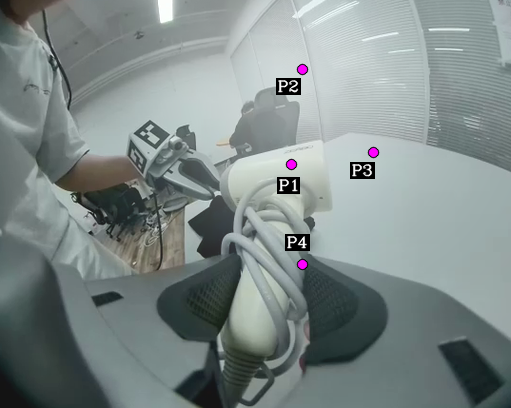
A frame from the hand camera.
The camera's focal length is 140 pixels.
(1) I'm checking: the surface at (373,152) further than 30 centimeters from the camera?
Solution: yes
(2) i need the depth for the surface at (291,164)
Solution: roughly 11.3 centimeters
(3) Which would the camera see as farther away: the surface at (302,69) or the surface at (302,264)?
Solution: the surface at (302,69)
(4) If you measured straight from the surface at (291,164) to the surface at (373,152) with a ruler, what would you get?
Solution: roughly 55.6 centimeters
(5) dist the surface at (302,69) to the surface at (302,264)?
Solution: roughly 186.5 centimeters
